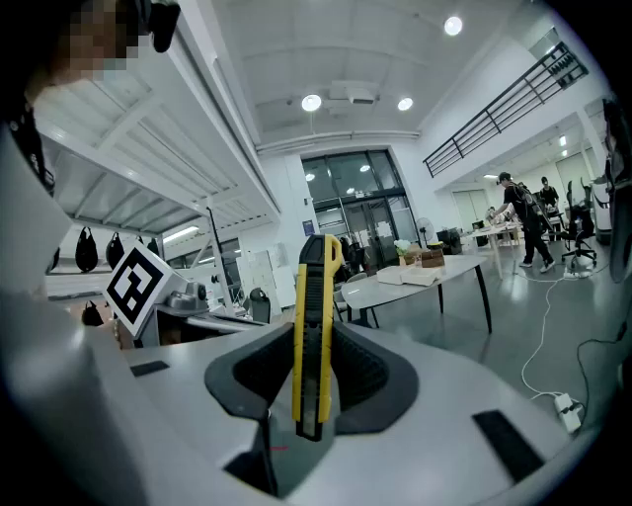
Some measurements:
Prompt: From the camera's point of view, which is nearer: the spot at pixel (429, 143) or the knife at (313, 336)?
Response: the knife at (313, 336)

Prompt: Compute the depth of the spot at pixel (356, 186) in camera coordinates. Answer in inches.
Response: roughly 183.8 inches

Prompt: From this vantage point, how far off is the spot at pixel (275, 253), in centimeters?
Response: roughly 383.1 centimeters

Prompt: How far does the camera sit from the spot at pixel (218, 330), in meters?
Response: roughly 0.113 meters

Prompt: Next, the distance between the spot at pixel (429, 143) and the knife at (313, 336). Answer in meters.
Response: roughly 6.777 meters

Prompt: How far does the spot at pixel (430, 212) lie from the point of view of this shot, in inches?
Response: roughly 169.5 inches

